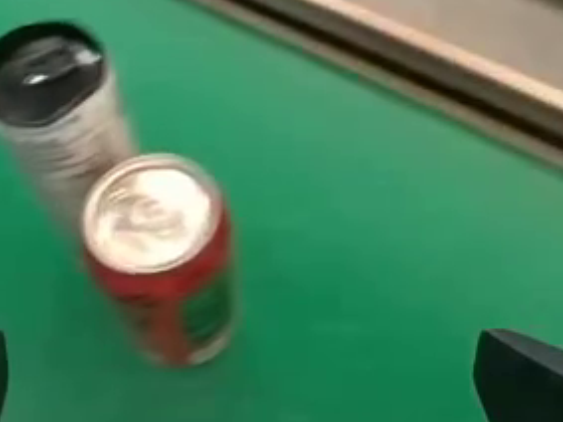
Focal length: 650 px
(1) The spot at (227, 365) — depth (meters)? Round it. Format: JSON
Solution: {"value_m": 0.37}
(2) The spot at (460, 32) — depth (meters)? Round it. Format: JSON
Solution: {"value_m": 1.56}
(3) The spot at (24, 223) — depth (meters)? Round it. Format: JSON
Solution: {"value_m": 0.41}
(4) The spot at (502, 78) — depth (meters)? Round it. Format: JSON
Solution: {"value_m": 0.47}
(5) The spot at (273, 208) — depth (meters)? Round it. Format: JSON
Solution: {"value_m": 0.42}
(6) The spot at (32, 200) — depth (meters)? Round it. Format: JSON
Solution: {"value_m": 0.42}
